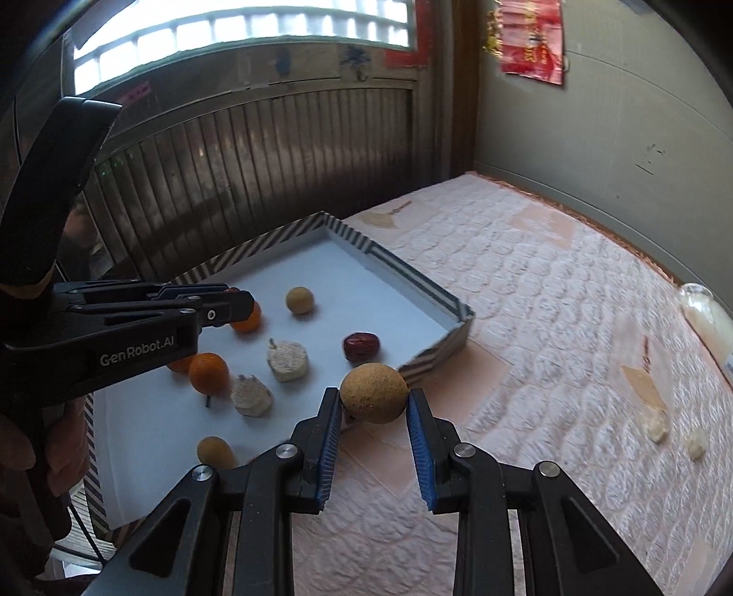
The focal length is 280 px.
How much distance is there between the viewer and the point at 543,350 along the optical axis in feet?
0.706

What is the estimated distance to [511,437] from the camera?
16.7 cm

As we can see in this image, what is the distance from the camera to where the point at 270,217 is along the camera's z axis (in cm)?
42.4

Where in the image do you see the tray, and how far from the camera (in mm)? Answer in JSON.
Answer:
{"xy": [440, 294], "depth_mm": 221}

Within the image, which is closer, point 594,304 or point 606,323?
point 606,323

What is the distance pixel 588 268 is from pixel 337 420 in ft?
1.277

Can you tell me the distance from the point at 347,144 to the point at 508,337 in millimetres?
439

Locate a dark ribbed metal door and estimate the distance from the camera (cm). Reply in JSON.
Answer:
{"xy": [275, 161], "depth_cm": 37.0}

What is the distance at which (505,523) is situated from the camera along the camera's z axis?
4.7cm

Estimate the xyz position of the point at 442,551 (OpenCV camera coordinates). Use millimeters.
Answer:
(43, 131, 121)

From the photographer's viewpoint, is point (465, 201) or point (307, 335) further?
point (465, 201)

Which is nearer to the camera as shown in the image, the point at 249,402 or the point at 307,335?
the point at 249,402

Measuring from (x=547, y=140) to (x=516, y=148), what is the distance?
9.5cm

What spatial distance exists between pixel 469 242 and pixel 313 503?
34.0 cm

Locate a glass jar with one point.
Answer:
[701, 312]

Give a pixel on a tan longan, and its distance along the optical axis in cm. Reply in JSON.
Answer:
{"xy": [374, 392], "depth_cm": 11.1}

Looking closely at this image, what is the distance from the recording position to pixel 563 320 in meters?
0.238

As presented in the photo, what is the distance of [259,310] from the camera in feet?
0.784

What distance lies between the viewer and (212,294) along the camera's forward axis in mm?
139

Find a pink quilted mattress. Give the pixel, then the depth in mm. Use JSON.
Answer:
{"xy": [550, 321], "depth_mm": 238}

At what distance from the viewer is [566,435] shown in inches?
6.34

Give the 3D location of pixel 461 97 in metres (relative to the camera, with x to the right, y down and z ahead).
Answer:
(0.237, -0.578, 0.511)
